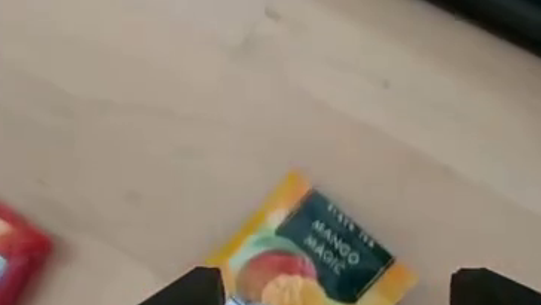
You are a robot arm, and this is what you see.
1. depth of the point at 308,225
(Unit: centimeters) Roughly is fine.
19 cm
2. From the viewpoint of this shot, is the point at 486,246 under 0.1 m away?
No
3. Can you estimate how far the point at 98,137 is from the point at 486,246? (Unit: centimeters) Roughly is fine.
16 cm
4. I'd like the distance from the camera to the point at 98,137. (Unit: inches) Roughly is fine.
8 in
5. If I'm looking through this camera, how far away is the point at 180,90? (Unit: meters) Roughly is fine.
0.21 m
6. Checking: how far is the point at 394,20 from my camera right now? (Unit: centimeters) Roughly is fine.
21 cm
